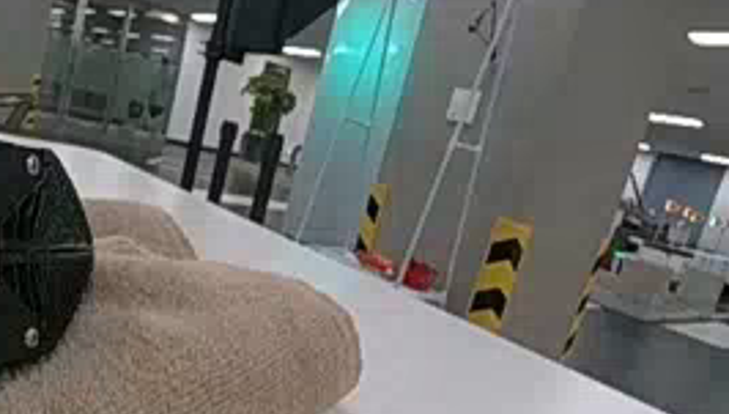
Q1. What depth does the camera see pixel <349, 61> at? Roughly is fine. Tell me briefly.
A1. The distance between the lens and pixel <349, 61> is 3.0 m.

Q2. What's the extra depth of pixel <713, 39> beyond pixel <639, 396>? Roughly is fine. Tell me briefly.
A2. The range offset of pixel <713, 39> beyond pixel <639, 396> is 2.4 m.

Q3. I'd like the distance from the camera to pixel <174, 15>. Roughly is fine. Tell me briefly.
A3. Along the camera's viewing axis, pixel <174, 15> is 6.6 m out.

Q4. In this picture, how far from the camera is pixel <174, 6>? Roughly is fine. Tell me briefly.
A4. Pixel <174, 6> sits 6.5 m from the camera.

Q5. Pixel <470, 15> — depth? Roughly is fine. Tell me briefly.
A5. Seen from the camera, pixel <470, 15> lies at a depth of 2.5 m.

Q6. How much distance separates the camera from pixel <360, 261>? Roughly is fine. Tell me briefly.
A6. Looking through the camera, pixel <360, 261> is about 2.4 m away.

